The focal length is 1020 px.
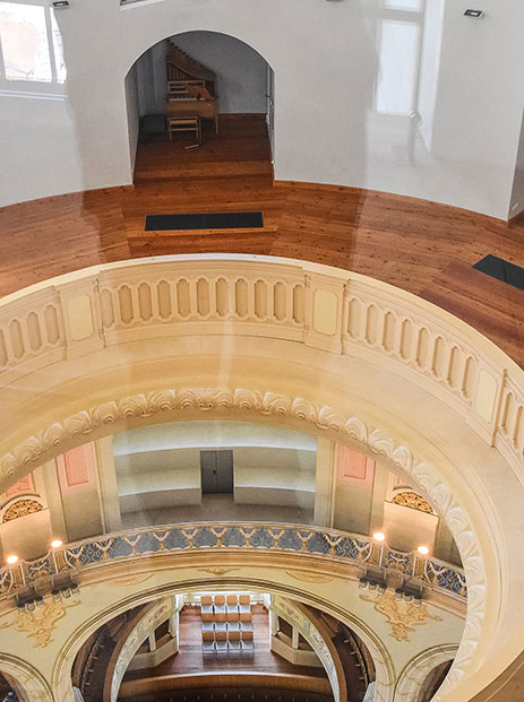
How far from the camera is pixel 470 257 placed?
9457mm

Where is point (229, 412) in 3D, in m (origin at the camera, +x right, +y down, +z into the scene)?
(-0.31, 0.57, 9.47)

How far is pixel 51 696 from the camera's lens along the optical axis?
9.87m

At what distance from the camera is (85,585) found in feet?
34.2

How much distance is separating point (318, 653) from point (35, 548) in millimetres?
3104

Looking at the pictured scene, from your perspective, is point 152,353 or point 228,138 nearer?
point 152,353

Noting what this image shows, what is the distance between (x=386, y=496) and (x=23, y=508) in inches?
137

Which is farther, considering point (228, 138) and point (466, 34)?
point (228, 138)

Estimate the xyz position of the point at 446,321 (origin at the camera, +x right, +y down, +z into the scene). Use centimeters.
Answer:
(150, -24, 837)

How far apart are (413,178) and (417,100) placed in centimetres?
88

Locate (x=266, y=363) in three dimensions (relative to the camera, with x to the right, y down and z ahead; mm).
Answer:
(39, 113, 9462)

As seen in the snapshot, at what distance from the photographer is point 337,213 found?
10.1 meters

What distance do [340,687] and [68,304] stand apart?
15.4 ft

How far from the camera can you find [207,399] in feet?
30.9

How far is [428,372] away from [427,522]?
1934 millimetres

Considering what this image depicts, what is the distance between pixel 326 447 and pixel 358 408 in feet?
3.02

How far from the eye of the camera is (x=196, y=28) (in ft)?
32.8

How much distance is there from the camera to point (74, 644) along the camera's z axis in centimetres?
1044

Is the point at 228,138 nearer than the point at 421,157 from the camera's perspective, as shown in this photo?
No

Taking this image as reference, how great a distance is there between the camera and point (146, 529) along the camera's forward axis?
1061 centimetres

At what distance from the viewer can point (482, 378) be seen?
8206mm
